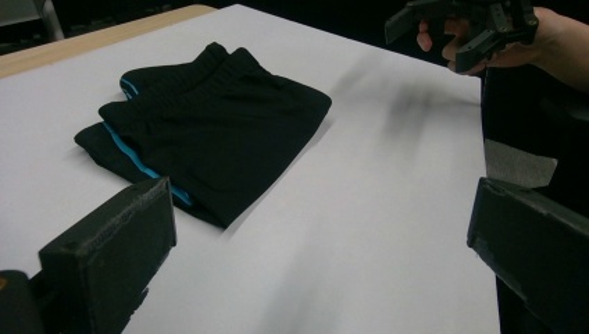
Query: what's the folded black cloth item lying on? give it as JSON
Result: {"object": "folded black cloth item", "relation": "on", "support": "white tabletop"}
Query: Need to know the nearer one: the spot at (438, 17) or the spot at (550, 317).
Result: the spot at (550, 317)
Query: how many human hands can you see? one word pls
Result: One
Query: How far off is the garment @ (209, 128) from whoever took this picture? Report lengths in inches. Roughly is fine.
Result: 11 inches
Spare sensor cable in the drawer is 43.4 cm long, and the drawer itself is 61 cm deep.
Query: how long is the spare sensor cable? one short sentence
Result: The spare sensor cable is 43.4 cm long.
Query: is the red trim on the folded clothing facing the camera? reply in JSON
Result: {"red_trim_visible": false, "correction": "the trim on the folded clothing is blue, not red"}
Query: What depth does the camera see the spot at (203, 276) at? Report lengths in inches. Roughly is fine.
Result: 8 inches
